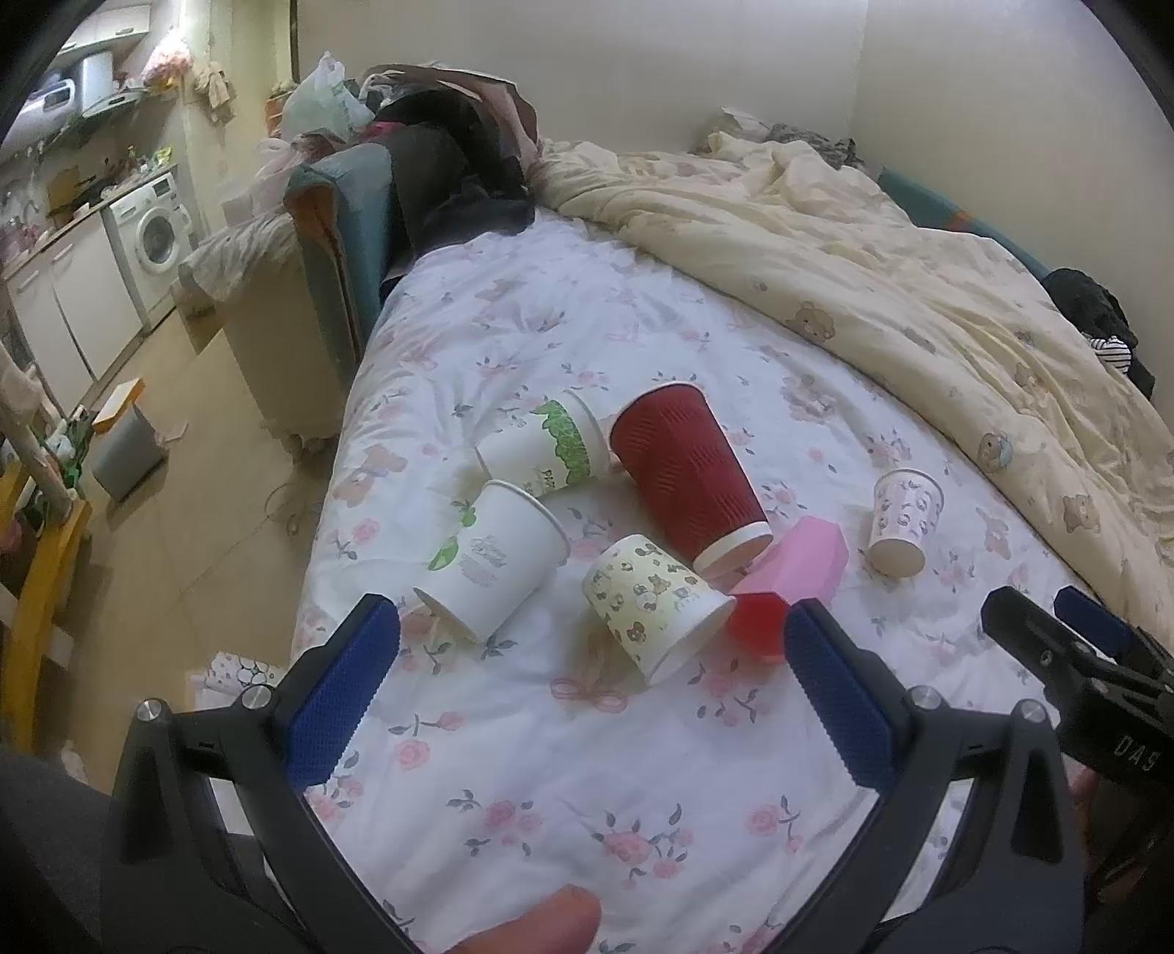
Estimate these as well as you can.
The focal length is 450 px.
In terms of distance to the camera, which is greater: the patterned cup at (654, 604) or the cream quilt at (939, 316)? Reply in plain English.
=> That's the cream quilt.
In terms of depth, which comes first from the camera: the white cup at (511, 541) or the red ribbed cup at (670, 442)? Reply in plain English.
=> Going with the white cup.
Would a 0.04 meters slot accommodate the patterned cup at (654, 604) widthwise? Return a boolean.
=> False
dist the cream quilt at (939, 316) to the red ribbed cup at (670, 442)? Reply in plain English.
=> ~0.587 meters
